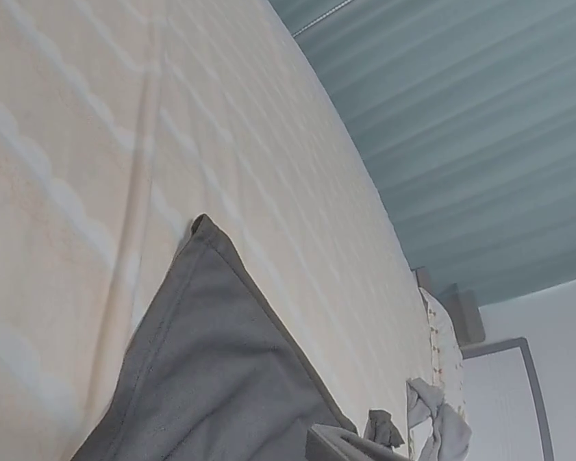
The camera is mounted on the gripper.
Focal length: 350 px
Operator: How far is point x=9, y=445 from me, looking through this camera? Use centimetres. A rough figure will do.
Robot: 9 centimeters
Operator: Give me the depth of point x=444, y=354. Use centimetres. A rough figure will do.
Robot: 140 centimeters
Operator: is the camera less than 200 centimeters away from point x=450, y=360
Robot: Yes
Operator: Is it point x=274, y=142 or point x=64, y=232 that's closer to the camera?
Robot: Point x=64, y=232
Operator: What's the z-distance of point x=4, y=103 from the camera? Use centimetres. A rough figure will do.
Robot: 14 centimeters
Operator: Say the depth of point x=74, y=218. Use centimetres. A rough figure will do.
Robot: 16 centimeters
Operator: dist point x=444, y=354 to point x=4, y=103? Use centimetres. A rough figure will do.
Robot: 157 centimeters
